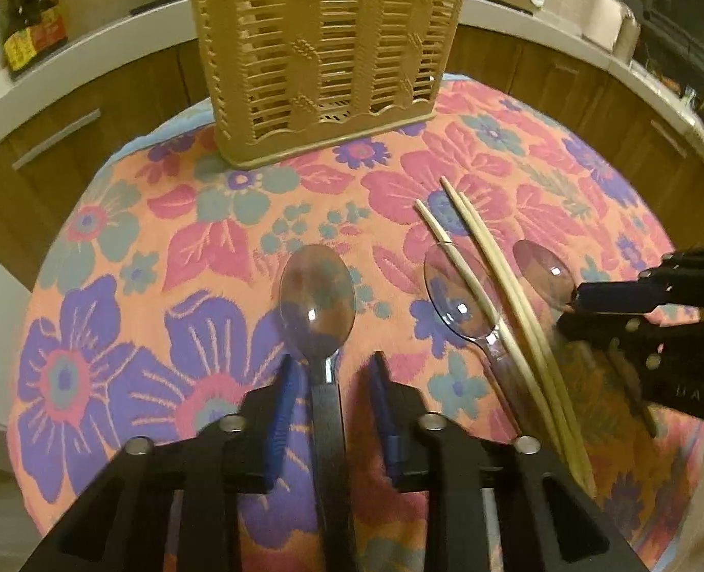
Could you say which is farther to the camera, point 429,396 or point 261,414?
point 429,396

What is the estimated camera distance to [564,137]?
278mm

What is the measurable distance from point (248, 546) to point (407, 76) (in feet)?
0.95

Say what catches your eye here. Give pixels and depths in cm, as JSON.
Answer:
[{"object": "floral cloth", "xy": [154, 254], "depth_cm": 15.0}, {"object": "tan slatted utensil basket", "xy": [324, 48], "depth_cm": 14.4}]

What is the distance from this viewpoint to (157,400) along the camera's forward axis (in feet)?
0.37

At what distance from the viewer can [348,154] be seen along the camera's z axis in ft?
0.67

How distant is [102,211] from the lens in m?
0.16

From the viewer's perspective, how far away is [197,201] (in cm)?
17.2

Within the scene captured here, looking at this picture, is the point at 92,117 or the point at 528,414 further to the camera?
the point at 92,117

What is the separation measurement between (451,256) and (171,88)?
34.5 cm

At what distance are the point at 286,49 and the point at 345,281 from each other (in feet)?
0.44

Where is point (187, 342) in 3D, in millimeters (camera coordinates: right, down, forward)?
(-75, 26, 129)

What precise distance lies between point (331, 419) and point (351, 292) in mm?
57

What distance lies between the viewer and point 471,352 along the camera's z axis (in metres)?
0.14

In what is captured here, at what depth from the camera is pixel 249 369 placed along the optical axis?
0.415ft

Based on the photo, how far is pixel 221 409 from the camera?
116mm

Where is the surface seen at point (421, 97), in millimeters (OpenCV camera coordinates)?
(60, -155, 223)

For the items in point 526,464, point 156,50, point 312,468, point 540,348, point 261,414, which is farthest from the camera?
point 156,50
